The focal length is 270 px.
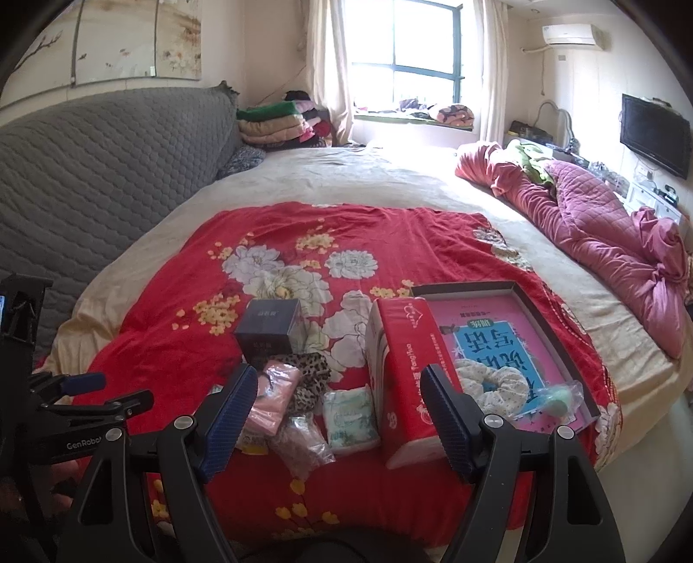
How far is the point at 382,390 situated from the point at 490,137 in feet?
10.306

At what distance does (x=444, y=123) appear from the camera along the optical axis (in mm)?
2380

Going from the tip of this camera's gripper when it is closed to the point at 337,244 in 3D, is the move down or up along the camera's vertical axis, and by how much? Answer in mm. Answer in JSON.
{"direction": "up", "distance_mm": 156}

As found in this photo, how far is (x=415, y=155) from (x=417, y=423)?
5.708 feet

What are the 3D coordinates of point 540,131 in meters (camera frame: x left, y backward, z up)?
(-2.415, -2.091, 2.007)

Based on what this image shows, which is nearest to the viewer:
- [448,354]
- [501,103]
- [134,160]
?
[448,354]

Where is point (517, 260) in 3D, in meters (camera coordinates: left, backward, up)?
(-0.437, -0.558, 0.089)

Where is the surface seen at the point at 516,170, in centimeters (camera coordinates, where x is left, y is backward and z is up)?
(-71.2, -83.2, 51.3)

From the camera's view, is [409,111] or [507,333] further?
[409,111]

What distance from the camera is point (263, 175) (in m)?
1.116

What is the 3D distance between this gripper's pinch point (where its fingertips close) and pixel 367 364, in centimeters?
22.2

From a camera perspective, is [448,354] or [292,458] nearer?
[292,458]

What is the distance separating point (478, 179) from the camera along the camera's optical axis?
3.279 feet

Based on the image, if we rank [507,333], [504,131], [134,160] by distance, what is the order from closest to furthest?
[507,333], [134,160], [504,131]

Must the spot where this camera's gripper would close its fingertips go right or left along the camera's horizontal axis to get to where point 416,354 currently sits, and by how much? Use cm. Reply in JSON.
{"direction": "right", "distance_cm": 7.4}

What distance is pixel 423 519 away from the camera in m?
0.203

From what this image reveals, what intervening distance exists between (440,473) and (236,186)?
3.729 feet

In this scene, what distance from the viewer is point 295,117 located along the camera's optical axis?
1.591m

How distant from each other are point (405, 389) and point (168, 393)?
307 millimetres

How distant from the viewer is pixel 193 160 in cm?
102.1

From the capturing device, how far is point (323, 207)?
0.725 metres

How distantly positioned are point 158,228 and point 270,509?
865 mm

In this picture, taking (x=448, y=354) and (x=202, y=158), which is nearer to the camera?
(x=448, y=354)

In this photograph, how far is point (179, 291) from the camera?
0.464 meters

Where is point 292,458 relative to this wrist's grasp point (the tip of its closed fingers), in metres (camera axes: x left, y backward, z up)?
(0.050, -0.100, -0.125)

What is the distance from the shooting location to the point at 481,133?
2286 millimetres

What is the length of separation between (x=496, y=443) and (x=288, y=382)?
0.820 feet
